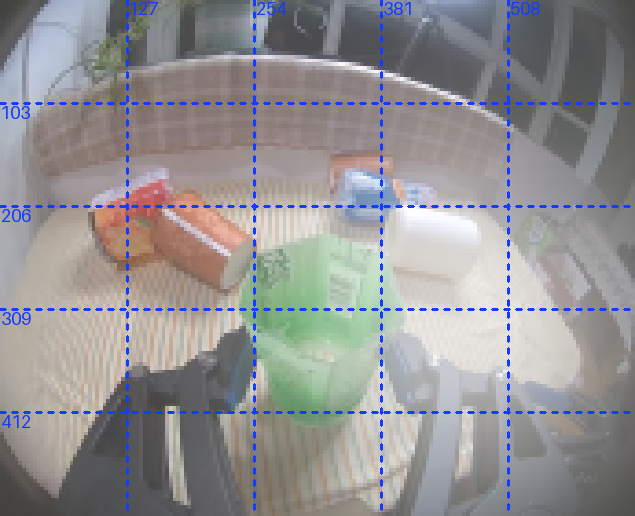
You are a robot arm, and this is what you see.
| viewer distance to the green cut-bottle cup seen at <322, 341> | 5.8 in |
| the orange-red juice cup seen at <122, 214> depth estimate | 6.8 in |
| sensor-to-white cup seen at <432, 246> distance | 8.8 in |
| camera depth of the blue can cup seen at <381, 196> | 10.9 in |
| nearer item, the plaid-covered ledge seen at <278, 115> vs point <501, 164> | the plaid-covered ledge seen at <278, 115> |
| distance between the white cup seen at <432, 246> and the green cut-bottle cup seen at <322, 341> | 5.9 in |
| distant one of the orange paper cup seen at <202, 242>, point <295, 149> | point <295, 149> |
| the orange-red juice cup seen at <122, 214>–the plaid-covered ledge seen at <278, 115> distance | 8.9 in |
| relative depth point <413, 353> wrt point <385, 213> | -8.0 in |
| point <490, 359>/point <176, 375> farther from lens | point <490, 359> |
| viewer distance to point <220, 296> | 8.3 in |
